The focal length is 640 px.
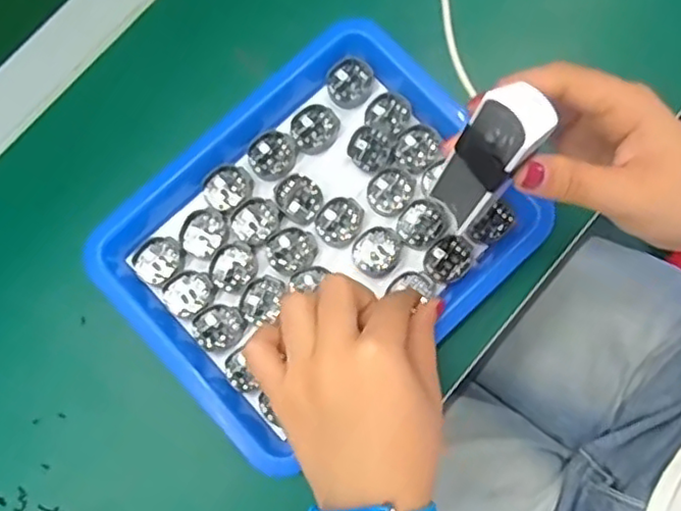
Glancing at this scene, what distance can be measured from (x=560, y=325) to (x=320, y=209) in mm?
231

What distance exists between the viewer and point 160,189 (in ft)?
1.259

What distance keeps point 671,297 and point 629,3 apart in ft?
0.788

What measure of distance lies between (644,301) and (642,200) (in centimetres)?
23.0

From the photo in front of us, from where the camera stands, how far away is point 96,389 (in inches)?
14.83

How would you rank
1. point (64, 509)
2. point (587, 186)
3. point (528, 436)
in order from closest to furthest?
1. point (587, 186)
2. point (64, 509)
3. point (528, 436)

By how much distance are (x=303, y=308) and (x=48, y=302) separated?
0.177 metres

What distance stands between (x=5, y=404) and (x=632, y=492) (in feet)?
1.250

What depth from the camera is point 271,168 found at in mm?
377

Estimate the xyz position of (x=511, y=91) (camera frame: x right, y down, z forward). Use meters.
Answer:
(0.067, -0.064, 0.250)

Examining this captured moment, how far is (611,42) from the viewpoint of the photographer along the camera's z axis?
1.789ft

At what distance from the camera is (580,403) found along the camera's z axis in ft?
1.621

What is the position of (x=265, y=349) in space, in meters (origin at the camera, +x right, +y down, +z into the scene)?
(-0.036, 0.045, 0.310)

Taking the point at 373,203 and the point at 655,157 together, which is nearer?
the point at 655,157

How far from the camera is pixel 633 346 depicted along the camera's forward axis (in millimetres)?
458

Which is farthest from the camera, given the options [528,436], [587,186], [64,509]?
[528,436]

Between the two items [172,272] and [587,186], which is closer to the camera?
[587,186]

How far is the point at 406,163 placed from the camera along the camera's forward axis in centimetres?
37.7

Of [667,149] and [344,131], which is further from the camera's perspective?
[344,131]

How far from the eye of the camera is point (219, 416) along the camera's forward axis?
1.131 ft

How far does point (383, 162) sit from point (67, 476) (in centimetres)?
25.2

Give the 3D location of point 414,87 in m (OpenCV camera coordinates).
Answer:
(0.043, -0.098, 0.373)

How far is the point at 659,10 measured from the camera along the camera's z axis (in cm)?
50.9
